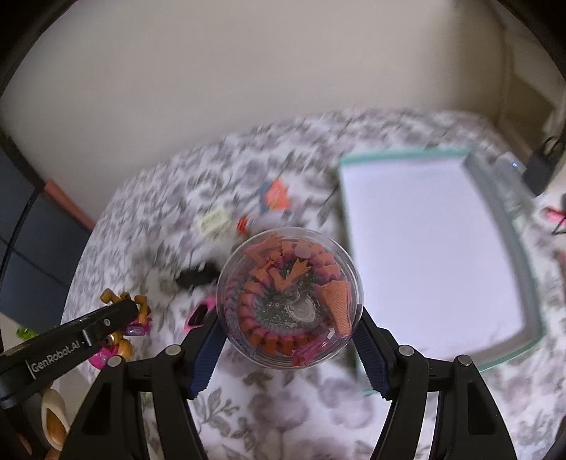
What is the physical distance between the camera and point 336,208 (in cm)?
28.4

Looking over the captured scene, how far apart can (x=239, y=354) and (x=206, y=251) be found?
164 millimetres

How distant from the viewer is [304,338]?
9.2 centimetres

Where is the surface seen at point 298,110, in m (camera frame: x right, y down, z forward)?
(0.027, -0.327, 0.438)

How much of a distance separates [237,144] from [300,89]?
0.196m

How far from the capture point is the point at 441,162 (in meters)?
0.256

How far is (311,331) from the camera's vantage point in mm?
92

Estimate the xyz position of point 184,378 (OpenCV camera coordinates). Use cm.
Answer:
(-3.6, 4.6, 6.2)

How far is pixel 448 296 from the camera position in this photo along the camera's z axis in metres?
0.182

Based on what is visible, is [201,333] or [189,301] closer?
[201,333]

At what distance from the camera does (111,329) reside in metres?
0.104

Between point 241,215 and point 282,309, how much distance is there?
258mm

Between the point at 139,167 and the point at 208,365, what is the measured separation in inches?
33.67

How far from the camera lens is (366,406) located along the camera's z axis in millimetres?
160

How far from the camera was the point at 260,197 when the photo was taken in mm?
340

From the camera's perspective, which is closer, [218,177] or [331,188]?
[331,188]

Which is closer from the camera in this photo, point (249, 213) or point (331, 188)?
point (331, 188)

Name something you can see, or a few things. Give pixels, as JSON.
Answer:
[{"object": "teal-rimmed tray", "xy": [492, 198]}, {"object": "clear round container", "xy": [289, 299]}]
